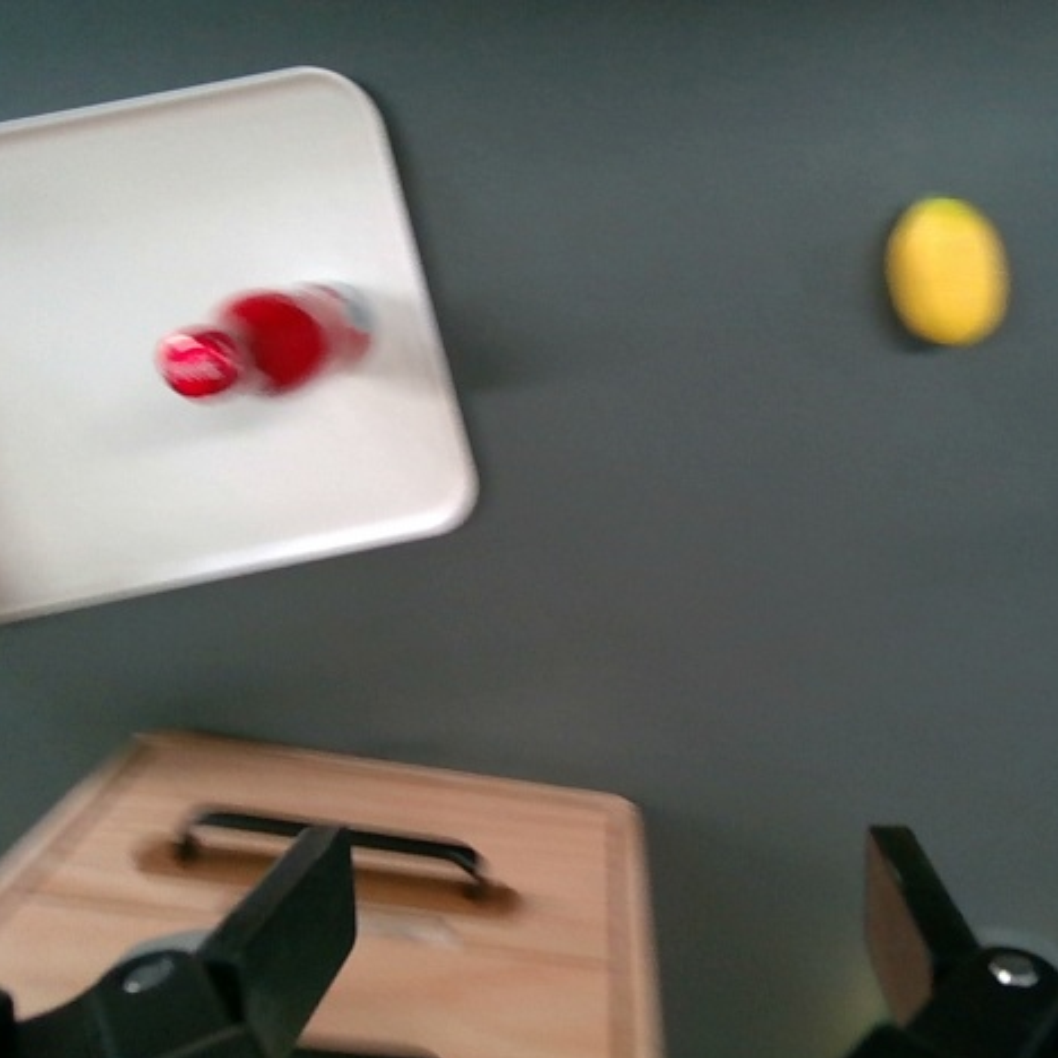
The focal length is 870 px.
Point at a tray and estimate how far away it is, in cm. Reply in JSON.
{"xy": [127, 521], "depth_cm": 53.1}
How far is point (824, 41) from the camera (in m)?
0.487
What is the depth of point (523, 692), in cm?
59.1
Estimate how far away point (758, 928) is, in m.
0.666
